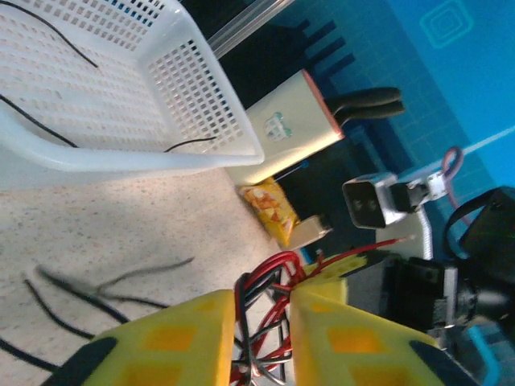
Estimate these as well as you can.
Toward the white basket located at (158, 92), the yellow packet must move in the image in this vertical direction: up.
Left/right direction to push the yellow packet to the white basket located at (158, 92): left.
